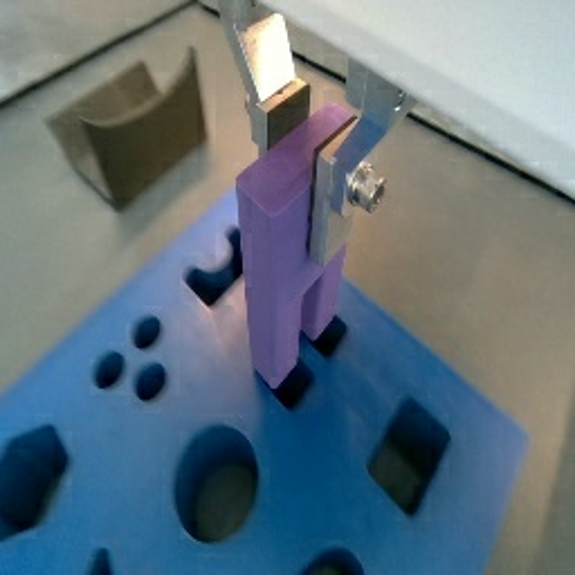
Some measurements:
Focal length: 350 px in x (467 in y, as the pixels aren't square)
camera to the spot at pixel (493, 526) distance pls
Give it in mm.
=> Around 162 millimeters.
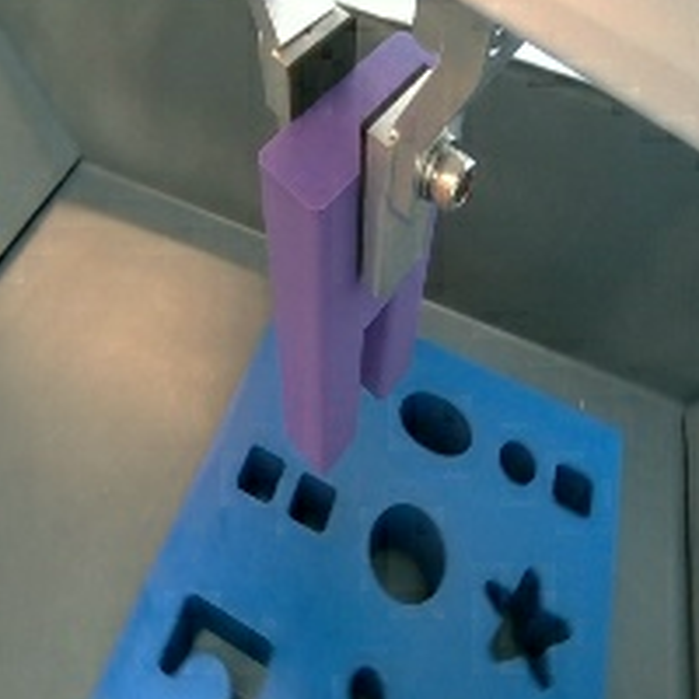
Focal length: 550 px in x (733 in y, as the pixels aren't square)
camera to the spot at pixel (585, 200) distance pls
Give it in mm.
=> Around 372 millimeters.
